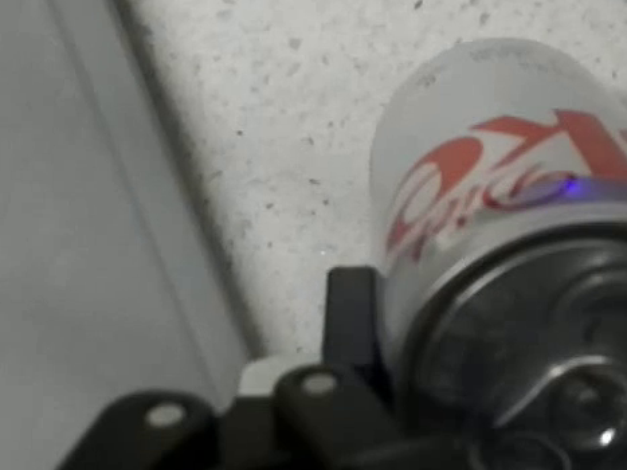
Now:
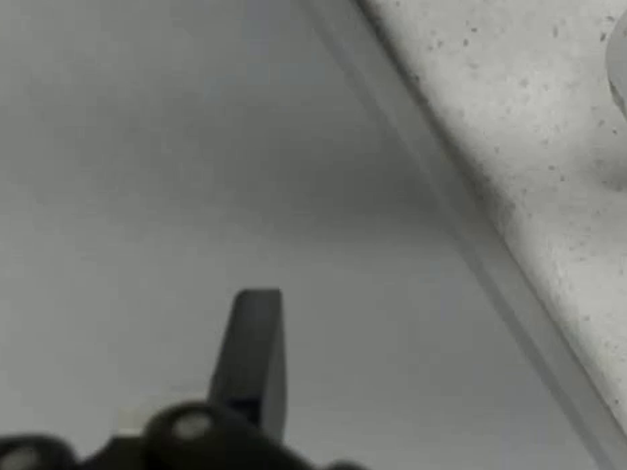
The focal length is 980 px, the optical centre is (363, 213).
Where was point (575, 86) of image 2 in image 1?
[366, 68]
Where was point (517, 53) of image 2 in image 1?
out of view
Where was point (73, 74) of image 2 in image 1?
out of view
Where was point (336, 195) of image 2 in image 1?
out of view
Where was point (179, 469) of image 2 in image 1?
on the gripper
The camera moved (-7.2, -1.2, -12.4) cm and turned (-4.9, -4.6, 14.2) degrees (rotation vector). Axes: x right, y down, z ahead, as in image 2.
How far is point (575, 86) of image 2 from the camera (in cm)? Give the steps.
Same point in image 1: (366, 68)
Lens distortion: small
Without the rotation = (366, 68) rotated by (4.9, 4.6, -14.2) degrees = (398, -25)
Shift in x = 398 - 575 = -177 px
Pixels from centre = 398 - 363 = 35 px
Depth = (focal length * move right - pixels from centre * move ahead) / shift = (980 * (-7.2) - 35 * (-12.4)) / (-177) = (-7056 - (-434)) / (-177) = -6622 / (-177) = 37.4 cm
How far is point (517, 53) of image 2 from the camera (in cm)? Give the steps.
Same point in image 1: out of view, so can't triangulate
Estimated depth ~ 36.6 cm
